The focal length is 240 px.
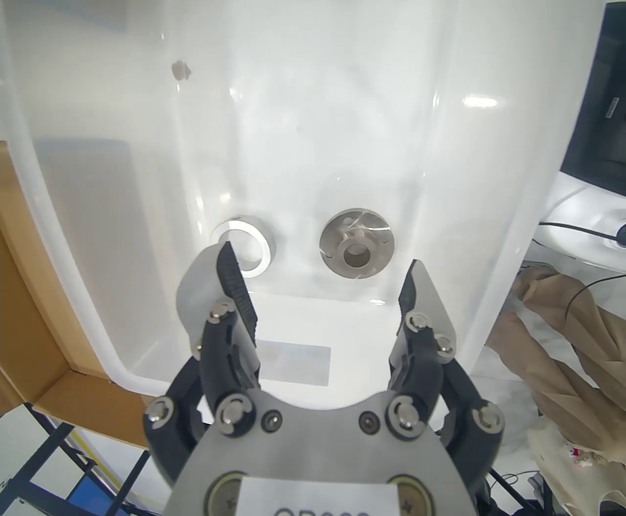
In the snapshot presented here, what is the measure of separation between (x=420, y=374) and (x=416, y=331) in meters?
0.02

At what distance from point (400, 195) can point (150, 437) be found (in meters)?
0.18

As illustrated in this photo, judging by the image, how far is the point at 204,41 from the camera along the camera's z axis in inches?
5.36

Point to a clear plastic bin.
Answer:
(73, 243)

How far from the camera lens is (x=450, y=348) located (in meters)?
0.08

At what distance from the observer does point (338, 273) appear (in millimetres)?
190

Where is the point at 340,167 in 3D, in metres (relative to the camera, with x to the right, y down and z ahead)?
(0.019, -0.065, 0.163)

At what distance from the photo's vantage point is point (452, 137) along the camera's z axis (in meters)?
0.15

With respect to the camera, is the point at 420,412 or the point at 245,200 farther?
the point at 245,200

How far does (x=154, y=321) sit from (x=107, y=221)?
0.235 ft

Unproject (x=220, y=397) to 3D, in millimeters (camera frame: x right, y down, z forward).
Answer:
(-27, 41, 68)

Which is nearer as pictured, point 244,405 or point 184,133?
point 244,405

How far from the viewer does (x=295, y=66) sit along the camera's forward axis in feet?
0.46

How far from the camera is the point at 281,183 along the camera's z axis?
0.17 m

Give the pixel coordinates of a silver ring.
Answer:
[244, 238]

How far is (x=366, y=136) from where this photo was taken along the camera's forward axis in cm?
15.2

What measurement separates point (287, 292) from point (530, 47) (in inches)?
9.15

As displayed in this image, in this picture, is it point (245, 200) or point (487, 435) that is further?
point (245, 200)

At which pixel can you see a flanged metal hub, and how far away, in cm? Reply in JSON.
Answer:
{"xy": [355, 251], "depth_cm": 18.2}

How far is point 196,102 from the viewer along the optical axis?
0.15 meters
